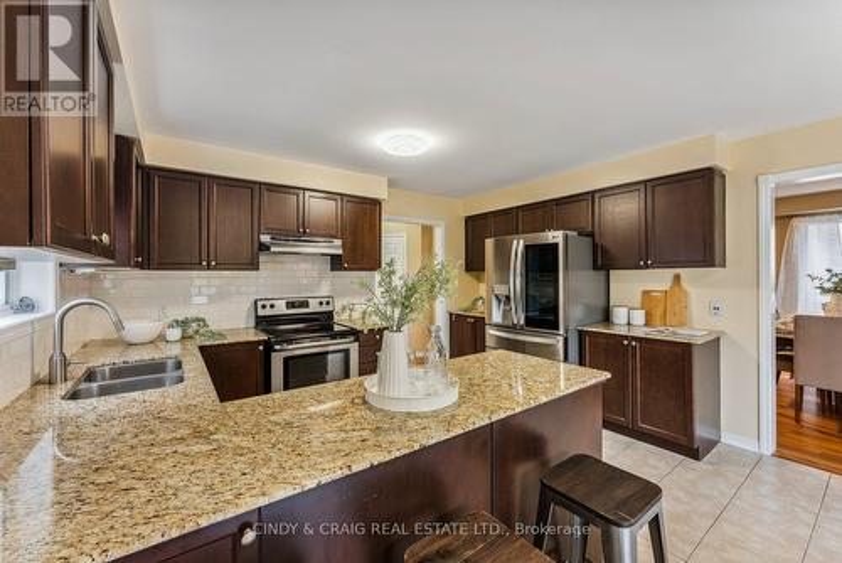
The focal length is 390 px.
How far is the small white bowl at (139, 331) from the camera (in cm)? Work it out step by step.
Opposite edges: (120, 332), (162, 332)
Physical span ~ 28.7 cm
Span in pixels = 162 - 120 = 42 px
Depth = focal length * physical span / span in pixels = 390 * 28.7 / 42 = 266.5 cm
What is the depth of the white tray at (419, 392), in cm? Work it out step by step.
Opposite edges: (364, 390), (459, 390)
Physical span ~ 33.7 cm
Span in pixels = 459 - 364 = 95 px
Depth = focal length * physical span / span in pixels = 390 * 33.7 / 95 = 138.3 cm
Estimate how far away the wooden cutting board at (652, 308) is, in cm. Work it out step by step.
Opposite edges: (653, 289), (653, 326)
Physical span ~ 32.9 cm
Span in pixels = 326 - 289 = 37 px
Depth = focal length * physical span / span in pixels = 390 * 32.9 / 37 = 346.8 cm
